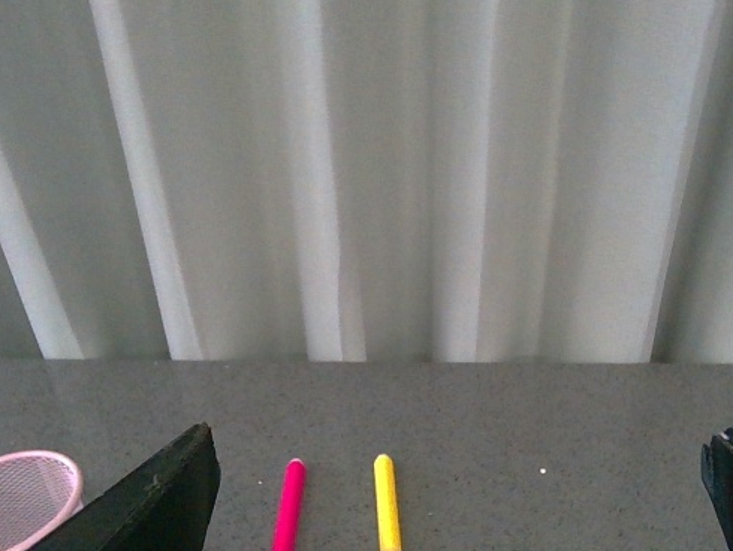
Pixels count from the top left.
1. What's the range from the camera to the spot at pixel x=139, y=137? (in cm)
~54.3 cm
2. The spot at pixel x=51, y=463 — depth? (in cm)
~38.2 cm
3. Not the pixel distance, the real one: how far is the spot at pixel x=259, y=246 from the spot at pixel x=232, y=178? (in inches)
~3.3 in
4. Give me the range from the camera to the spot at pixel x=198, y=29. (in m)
~0.536 m
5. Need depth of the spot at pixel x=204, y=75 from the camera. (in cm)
~55.5 cm
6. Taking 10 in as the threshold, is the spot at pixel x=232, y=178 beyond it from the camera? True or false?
true
